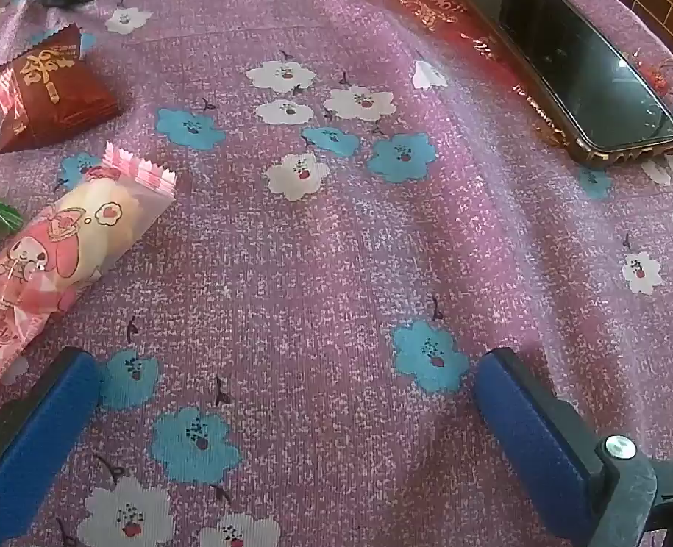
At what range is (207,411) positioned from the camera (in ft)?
0.355

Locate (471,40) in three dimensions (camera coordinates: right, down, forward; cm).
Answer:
(7.0, -11.2, 19.6)

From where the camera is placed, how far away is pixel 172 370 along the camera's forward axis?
11.2cm

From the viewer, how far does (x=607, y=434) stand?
11.0cm

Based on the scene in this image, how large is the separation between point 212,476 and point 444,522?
2.28 inches

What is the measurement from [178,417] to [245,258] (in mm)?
50

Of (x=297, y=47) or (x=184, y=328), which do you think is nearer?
(x=184, y=328)

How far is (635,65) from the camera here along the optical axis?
196mm

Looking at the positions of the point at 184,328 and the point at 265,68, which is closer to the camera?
the point at 184,328

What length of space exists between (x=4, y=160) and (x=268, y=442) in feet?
0.492

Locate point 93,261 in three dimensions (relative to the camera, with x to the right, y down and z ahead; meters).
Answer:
(-0.067, -0.002, 0.114)

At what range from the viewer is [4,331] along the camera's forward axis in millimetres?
96

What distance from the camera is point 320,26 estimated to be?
196mm

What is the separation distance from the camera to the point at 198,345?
117mm

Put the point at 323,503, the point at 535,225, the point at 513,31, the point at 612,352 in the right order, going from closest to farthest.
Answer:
the point at 323,503
the point at 612,352
the point at 535,225
the point at 513,31

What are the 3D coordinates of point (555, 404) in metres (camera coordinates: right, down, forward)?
(0.046, 0.028, 0.084)

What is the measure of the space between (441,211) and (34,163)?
0.152 meters

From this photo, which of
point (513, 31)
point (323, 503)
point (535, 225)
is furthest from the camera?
point (513, 31)

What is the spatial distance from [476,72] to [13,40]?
248 mm

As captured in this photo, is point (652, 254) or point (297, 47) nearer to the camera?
point (652, 254)

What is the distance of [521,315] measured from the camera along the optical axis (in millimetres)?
128

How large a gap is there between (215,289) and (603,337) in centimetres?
12.1

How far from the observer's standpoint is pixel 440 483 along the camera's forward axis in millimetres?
104
